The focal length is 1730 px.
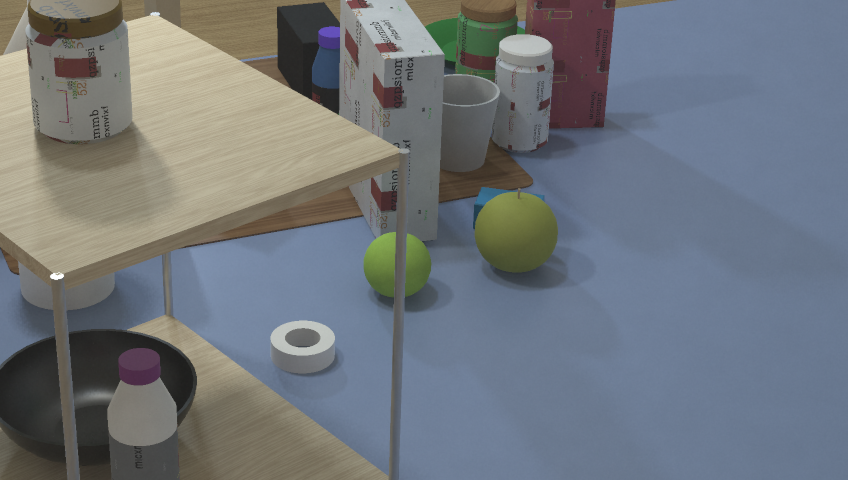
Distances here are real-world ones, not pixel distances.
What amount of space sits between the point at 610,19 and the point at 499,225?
0.379m

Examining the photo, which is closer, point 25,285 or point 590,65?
point 25,285

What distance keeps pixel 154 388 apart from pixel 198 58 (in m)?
0.275

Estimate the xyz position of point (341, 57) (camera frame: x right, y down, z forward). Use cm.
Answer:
(-8.6, -19.1, 180.6)

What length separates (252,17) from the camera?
423.2 cm

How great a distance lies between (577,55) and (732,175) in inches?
8.66

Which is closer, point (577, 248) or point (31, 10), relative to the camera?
point (31, 10)

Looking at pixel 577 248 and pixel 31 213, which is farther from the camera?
pixel 577 248

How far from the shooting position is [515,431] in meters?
1.472

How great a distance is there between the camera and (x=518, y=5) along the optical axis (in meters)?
4.359

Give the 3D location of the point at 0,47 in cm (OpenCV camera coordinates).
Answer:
(-98.5, -44.8, 402.4)

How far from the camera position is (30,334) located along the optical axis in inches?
62.11

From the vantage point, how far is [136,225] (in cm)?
113.5

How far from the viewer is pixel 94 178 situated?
3.904 feet

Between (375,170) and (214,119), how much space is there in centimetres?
13.5

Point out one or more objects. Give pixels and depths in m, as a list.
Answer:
- jar [523,93]: 1.885 m
- bowl [92,390]: 1.469 m

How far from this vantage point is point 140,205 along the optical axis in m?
1.159

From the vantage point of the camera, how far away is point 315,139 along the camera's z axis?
1254mm
